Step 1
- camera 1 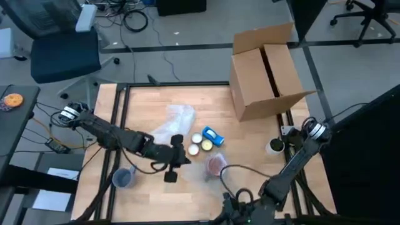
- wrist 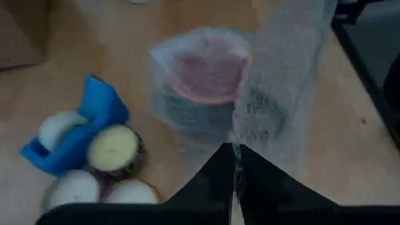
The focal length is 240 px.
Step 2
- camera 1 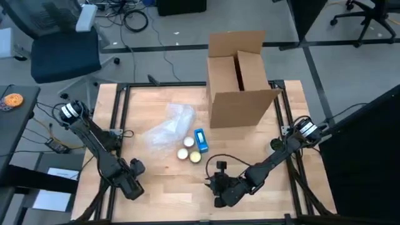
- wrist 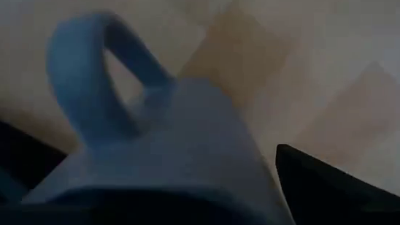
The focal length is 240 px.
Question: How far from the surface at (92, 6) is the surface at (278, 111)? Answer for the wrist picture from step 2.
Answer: 116 mm.

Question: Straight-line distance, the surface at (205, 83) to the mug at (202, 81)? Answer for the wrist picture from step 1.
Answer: 4 mm.

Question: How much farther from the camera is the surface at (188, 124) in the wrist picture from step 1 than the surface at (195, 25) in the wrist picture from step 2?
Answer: 106 mm.

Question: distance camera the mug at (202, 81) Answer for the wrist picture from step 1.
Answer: 223 mm.

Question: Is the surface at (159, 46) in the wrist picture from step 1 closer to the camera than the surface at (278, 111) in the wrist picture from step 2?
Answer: No.

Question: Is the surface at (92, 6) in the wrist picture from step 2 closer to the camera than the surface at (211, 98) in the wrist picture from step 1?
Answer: Yes.

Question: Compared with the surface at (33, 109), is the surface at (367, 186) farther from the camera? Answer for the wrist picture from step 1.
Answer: No.

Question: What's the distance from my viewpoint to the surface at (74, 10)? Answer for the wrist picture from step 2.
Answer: 119 mm.

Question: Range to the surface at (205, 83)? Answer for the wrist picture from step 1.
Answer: 222 mm.

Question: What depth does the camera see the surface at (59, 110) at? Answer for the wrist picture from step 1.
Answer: 346 mm.

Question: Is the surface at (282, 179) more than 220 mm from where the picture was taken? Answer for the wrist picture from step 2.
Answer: No.

